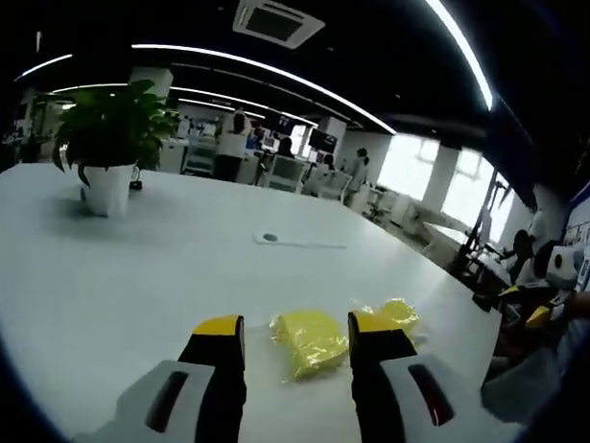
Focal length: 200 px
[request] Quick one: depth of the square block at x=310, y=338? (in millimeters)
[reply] 217 millimeters
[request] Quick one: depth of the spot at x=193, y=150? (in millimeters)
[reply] 2660 millimeters
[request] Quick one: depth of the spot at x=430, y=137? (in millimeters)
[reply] 4203 millimeters
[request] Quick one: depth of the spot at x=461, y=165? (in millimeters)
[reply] 3487 millimeters
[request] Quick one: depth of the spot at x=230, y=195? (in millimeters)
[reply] 801 millimeters
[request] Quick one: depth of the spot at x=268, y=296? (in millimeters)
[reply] 326 millimeters
